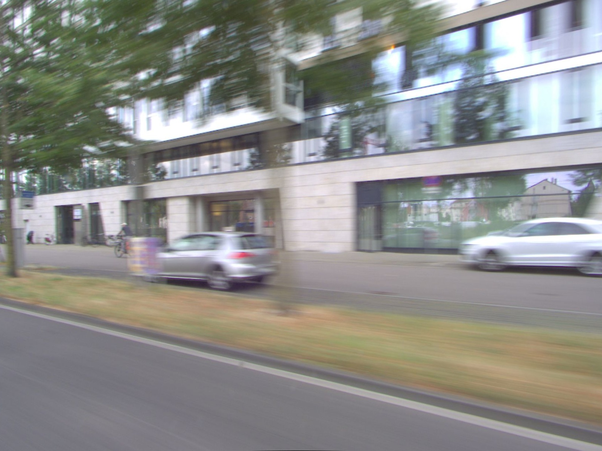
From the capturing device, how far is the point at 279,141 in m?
5.93

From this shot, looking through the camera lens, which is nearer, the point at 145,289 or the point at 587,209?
the point at 145,289

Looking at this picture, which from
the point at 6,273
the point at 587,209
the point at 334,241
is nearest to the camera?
the point at 6,273

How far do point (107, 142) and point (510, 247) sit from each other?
12.4 meters

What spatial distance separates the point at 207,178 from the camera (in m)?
25.0

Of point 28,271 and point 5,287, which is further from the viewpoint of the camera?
point 28,271

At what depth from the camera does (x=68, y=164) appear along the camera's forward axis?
492 inches

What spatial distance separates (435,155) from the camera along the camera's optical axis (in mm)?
17158

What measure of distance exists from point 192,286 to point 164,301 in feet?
8.92

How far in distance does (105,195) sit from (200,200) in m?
10.8

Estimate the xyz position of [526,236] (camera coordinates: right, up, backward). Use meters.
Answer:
(7.60, -0.35, -12.58)

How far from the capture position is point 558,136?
48.8 feet

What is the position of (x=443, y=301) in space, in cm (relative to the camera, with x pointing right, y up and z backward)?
(301, -154, -782)

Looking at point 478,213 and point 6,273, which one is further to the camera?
point 478,213

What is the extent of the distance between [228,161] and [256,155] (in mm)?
7308

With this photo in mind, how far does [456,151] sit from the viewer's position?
16.7 meters

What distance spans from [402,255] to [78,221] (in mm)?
28761

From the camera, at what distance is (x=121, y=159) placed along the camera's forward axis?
10.8 meters

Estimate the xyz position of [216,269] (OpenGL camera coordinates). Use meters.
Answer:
(-2.11, -1.06, -9.16)

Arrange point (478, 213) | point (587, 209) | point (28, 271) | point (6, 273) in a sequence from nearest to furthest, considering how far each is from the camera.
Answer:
point (6, 273) < point (28, 271) < point (587, 209) < point (478, 213)

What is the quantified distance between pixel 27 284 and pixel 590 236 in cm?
1520

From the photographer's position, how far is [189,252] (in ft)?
31.6

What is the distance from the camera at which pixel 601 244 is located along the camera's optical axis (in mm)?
10272
